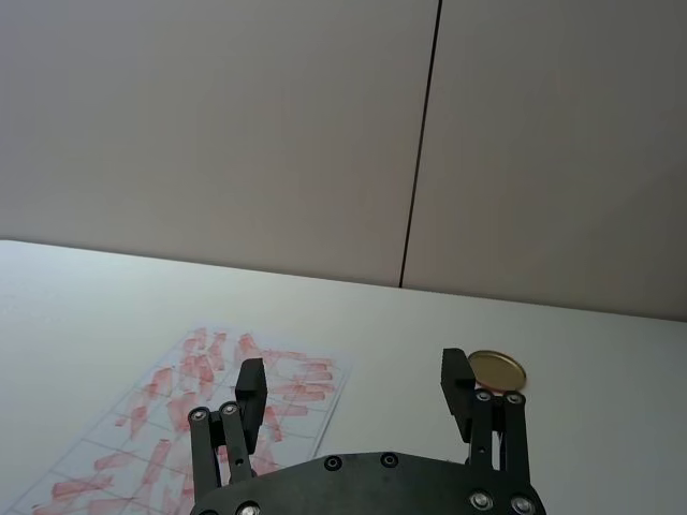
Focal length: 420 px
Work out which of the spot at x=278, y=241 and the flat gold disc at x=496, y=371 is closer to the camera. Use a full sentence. Comparing the spot at x=278, y=241 and the flat gold disc at x=496, y=371, the smaller distance from the camera belongs to the flat gold disc at x=496, y=371.
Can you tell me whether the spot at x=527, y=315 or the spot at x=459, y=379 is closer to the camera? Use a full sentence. Between the spot at x=527, y=315 and the spot at x=459, y=379, the one more in the foreground is the spot at x=459, y=379.
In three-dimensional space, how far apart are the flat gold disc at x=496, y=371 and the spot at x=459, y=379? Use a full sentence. The 3D distance between the flat gold disc at x=496, y=371 and the spot at x=459, y=379 comes to 34.5 centimetres.
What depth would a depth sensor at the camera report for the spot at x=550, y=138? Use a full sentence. The distance from the camera to the spot at x=550, y=138 is 50.1 centimetres.
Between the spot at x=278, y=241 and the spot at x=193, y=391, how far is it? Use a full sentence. Taking depth into account, the spot at x=193, y=391 and the spot at x=278, y=241 are 26.0 centimetres apart.
